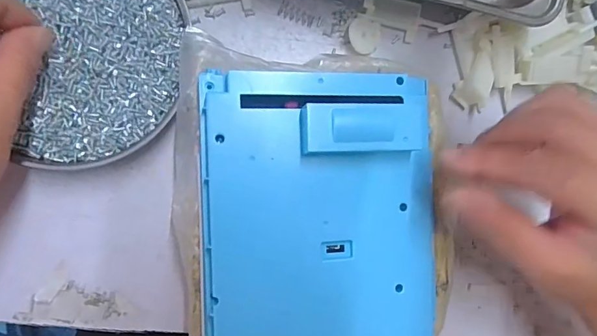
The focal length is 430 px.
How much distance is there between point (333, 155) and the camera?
8.86 inches

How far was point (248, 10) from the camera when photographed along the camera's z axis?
0.912ft

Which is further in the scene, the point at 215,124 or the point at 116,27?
the point at 116,27

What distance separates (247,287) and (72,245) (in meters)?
0.12

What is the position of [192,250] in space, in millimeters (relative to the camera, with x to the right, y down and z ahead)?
(-57, 45, 237)

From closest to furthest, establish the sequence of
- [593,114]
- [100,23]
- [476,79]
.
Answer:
[593,114] < [100,23] < [476,79]

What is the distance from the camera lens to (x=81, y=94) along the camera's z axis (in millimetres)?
256

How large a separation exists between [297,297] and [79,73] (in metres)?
0.18

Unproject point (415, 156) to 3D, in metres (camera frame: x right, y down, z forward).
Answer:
(0.065, -0.006, 0.233)

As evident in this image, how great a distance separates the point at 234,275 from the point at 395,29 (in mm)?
190

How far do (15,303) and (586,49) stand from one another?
15.36 inches

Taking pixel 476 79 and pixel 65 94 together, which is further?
pixel 476 79

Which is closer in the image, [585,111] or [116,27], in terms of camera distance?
[585,111]

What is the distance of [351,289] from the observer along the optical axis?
0.23m

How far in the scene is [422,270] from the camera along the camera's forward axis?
0.765 ft

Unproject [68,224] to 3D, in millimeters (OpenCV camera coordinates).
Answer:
(-139, 35, 267)

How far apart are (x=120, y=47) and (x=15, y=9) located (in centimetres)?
5.0

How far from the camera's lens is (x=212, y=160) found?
0.714 feet

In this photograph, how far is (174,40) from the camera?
255 millimetres

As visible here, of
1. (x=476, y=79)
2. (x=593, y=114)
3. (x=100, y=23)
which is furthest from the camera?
(x=476, y=79)

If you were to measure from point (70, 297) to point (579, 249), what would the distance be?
0.28 meters

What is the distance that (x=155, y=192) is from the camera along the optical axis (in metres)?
0.27

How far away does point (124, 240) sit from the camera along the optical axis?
0.27 meters
